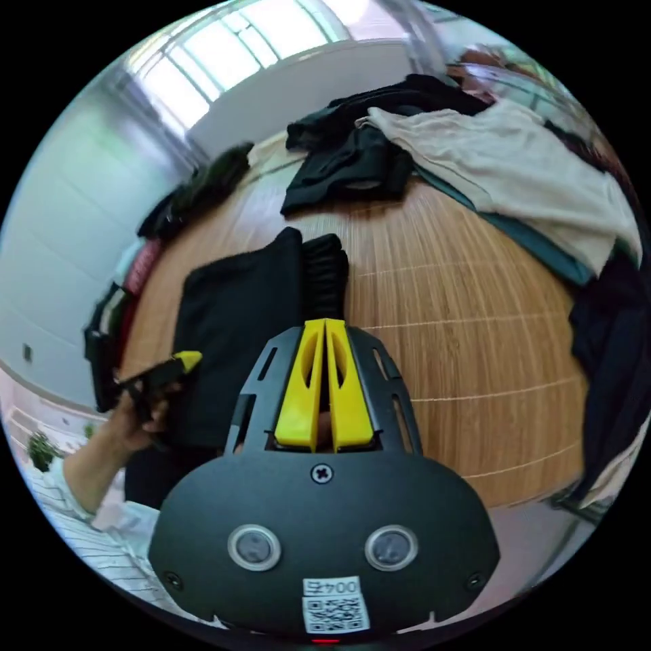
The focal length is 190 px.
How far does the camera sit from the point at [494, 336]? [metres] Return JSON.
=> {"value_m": 0.123}
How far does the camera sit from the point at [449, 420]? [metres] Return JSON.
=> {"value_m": 0.117}
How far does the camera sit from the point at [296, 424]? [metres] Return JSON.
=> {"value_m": 0.063}
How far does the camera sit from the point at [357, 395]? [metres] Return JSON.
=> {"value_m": 0.073}
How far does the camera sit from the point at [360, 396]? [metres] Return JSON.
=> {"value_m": 0.072}
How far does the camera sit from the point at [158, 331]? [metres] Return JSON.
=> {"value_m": 0.378}
